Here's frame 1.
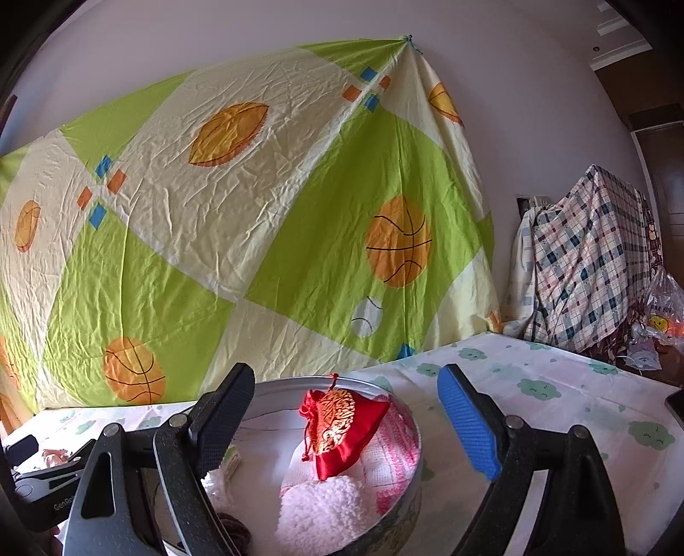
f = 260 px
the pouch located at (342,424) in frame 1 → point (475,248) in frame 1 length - 16.4in
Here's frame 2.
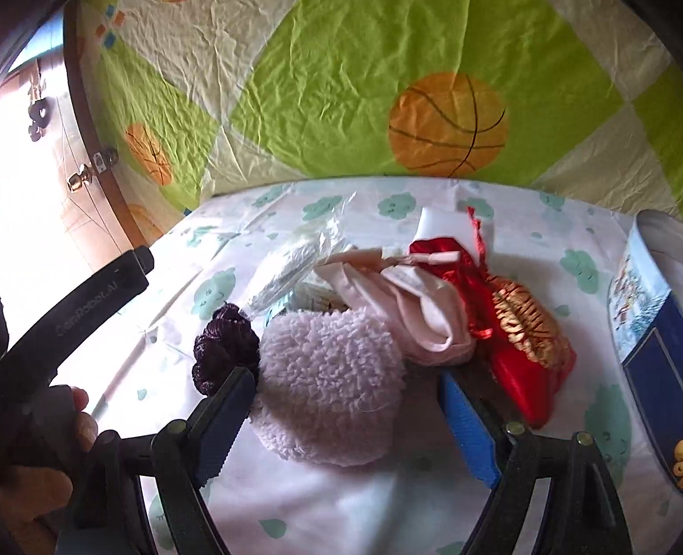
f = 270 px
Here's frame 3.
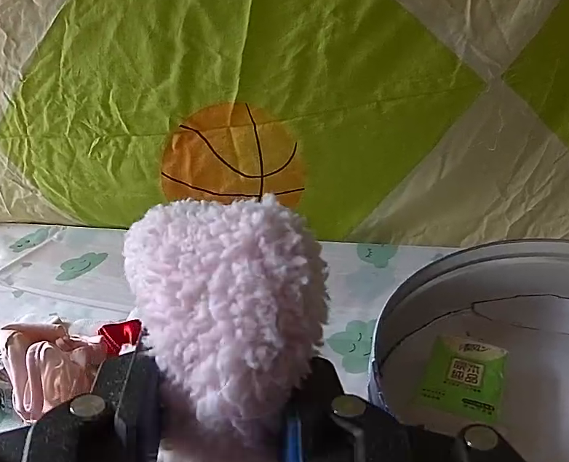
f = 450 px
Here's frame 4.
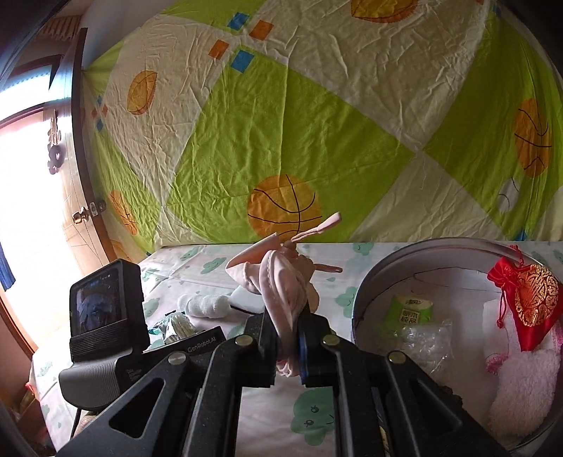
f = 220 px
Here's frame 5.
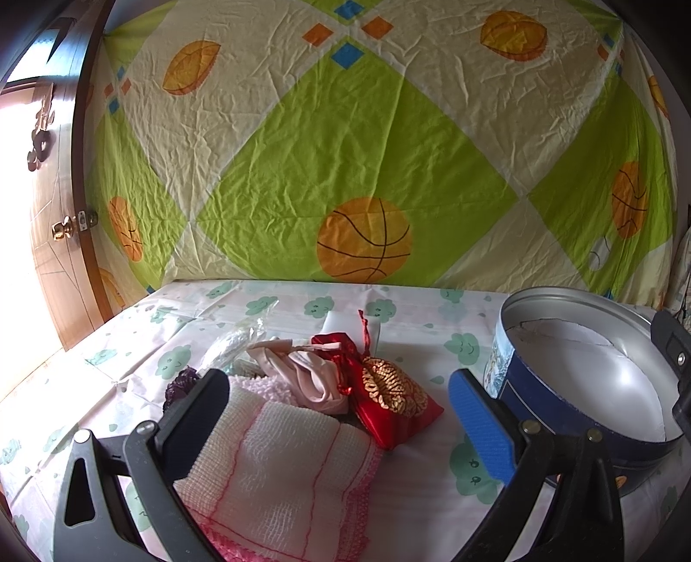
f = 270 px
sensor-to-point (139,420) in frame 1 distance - 12.8in
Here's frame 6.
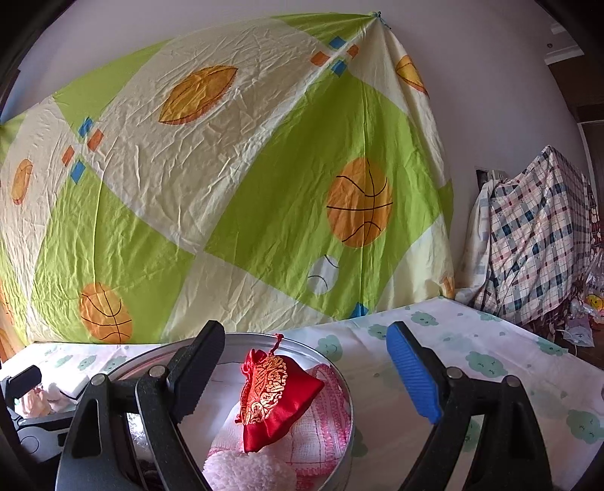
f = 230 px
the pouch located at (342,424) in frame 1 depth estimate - 7.3in
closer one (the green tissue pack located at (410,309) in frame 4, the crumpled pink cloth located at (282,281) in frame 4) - the crumpled pink cloth
